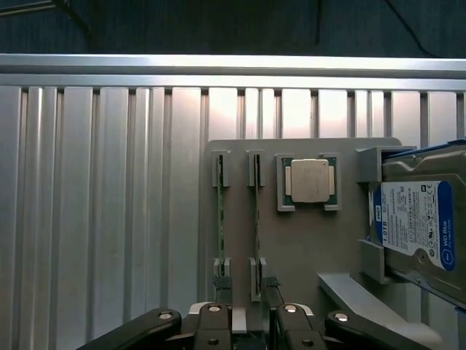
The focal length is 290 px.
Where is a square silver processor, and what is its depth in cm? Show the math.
Pixel: (309, 173)
Opposite edges: (310, 159), (310, 202)
Span in pixels = 202 - 159 = 43 px
Physical span ≈ 4.3 cm
Depth = focal length * physical span / span in pixels = 290 * 4.3 / 43 = 29.0 cm
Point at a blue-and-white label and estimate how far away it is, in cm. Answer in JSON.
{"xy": [413, 211], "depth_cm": 22.0}
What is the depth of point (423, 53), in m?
1.194
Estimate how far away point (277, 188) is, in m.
0.294
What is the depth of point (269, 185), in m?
0.299
